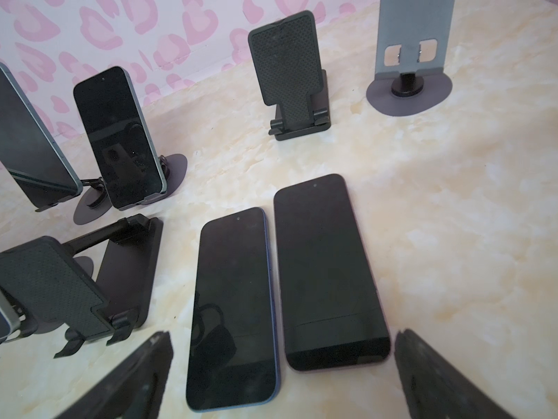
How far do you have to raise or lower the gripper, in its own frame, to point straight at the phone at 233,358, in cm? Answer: Down: 8.0 centimeters
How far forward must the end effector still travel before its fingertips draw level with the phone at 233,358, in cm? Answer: 4.6 centimeters
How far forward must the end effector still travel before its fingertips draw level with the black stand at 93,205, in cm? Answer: 25.3 centimeters
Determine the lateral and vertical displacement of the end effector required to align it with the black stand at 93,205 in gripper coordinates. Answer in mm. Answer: Left: 274 millimeters / down: 63 millimeters
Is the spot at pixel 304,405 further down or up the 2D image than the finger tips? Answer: Down
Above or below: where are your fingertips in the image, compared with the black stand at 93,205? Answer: Below
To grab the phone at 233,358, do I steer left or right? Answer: Left
